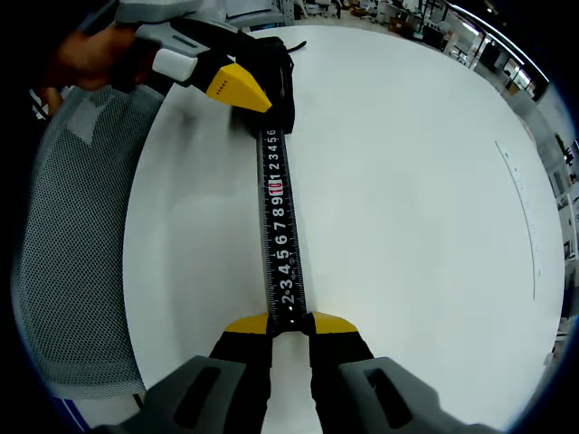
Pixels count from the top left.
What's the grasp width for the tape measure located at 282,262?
2.3 cm

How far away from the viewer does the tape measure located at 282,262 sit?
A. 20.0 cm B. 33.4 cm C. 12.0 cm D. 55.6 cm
C.

